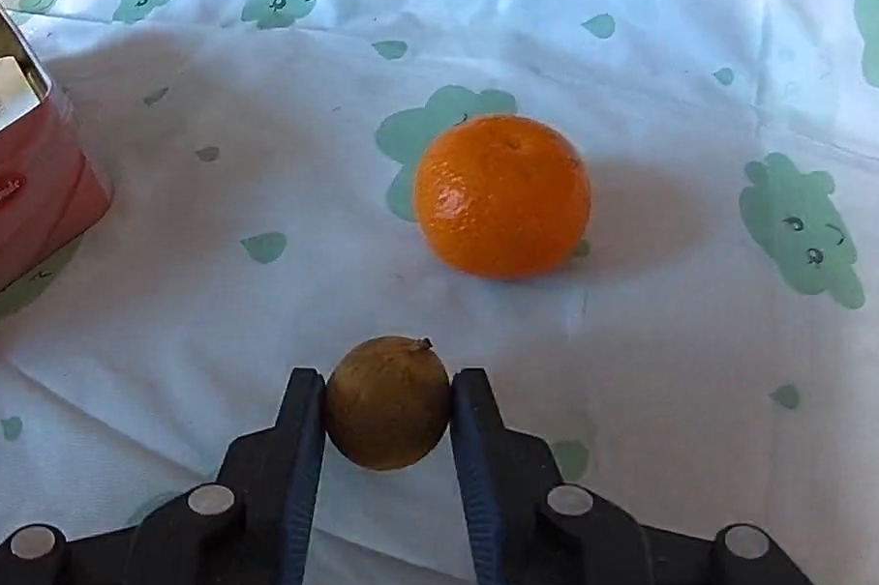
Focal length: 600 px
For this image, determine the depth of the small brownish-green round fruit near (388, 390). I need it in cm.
10.8cm
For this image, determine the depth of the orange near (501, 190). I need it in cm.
14.0cm
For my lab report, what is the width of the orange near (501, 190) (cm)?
4.5cm
